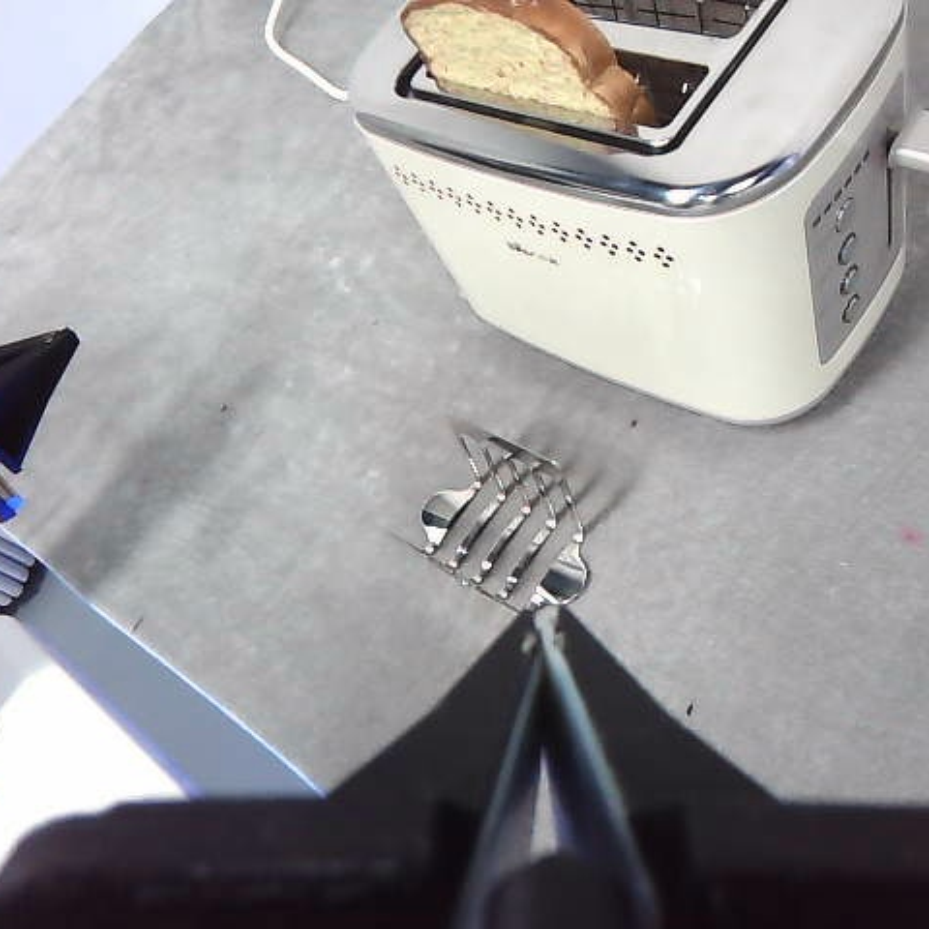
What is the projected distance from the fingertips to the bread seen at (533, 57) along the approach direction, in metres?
0.276 m more.
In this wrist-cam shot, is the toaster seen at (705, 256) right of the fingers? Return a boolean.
True
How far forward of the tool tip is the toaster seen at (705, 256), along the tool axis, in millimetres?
247 mm more.
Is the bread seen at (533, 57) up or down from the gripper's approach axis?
Move the gripper up.
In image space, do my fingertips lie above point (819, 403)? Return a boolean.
False.
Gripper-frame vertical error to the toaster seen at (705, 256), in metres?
You'd move 0.023 m up.
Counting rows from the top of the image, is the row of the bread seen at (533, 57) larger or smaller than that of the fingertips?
The row number is smaller for the bread seen at (533, 57).
